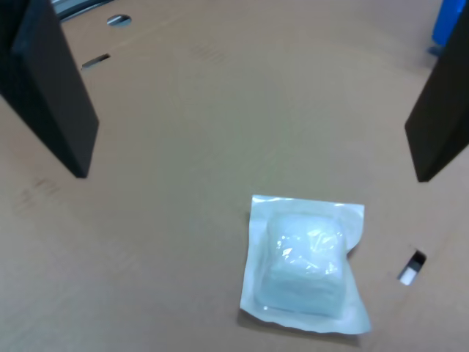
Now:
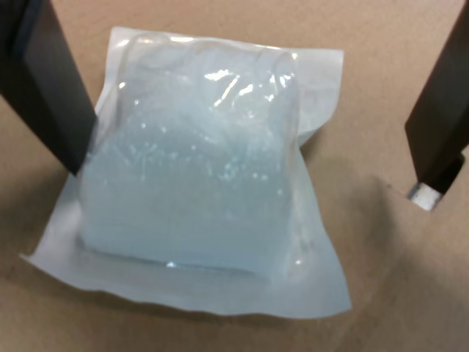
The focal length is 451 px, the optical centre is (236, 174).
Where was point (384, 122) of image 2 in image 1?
[386, 237]
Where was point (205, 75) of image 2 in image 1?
[307, 233]
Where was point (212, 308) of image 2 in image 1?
[315, 329]
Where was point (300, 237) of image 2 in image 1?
[349, 300]
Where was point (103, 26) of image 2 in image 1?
[240, 184]
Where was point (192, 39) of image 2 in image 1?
[290, 198]
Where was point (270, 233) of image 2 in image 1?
[337, 300]
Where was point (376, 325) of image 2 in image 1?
[382, 337]
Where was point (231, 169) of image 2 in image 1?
[322, 277]
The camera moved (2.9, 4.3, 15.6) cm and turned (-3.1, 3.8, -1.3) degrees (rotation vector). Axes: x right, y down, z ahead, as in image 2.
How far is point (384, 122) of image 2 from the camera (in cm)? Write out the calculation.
Match in image 1: (386, 237)
Lens distortion: small
Corrected for the turn = (386, 237) rotated by (3.1, -3.8, 1.3) degrees = (351, 214)
Shift in y = 214 - 122 = 92 px
Pixels from centre = 214 - 174 = 40 px
Depth = (focal length · move down - pixels from centre · move ahead) / shift = (451 · 4.3 - 40 · 15.6) / 92 = (1939.3 - 624) / 92 = 1315.3 / 92 = 14.3 cm
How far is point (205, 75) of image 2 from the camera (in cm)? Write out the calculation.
Match in image 1: (307, 233)
Lens distortion: small
Corrected for the turn = (307, 233) rotated by (3.1, -3.8, 1.3) degrees = (275, 209)
Shift in y = 209 - 75 = 134 px
Pixels from centre = 209 - 174 = 35 px
Depth = (focal length · move down - pixels from centre · move ahead) / shift = (451 · 4.3 - 35 · 15.6) / 134 = (1939.3 - 546) / 134 = 1393.3 / 134 = 10.4 cm
